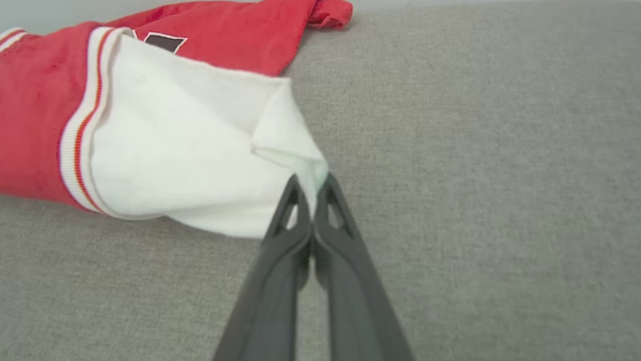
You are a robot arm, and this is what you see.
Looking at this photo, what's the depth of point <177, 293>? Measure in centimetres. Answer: Approximately 17.3 cm.
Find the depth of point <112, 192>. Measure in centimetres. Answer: I'd estimate 13.6 cm.
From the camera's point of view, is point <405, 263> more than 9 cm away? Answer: yes
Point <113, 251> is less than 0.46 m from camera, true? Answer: yes
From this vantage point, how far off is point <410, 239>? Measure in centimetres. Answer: Around 17.7 cm.
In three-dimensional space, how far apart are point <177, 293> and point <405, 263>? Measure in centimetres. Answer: Just about 11.1 cm.
